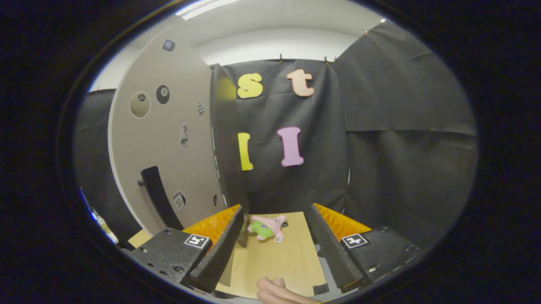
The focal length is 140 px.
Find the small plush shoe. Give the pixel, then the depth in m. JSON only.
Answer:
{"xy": [267, 228], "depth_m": 0.614}

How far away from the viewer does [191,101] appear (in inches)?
10.82

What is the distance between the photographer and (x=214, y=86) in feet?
1.238

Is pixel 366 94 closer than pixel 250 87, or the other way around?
pixel 366 94

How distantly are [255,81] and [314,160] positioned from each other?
0.798m

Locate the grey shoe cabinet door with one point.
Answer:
[169, 139]

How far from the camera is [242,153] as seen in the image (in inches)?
37.80

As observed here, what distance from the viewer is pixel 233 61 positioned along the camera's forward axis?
0.885m

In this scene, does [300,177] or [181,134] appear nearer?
[181,134]

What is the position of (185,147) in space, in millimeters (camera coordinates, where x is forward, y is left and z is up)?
(263, 200, 26)

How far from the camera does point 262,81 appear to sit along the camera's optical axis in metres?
0.881

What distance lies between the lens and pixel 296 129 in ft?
3.020

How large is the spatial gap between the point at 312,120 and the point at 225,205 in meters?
0.810

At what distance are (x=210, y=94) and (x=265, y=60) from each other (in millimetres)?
817

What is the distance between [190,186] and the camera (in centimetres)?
26.8

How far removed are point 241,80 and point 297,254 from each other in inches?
51.20

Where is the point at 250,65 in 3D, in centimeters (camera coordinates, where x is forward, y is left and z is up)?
(85.4, 19.4, 84.3)

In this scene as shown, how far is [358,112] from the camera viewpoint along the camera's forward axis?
28.62 inches

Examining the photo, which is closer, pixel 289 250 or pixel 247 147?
pixel 289 250
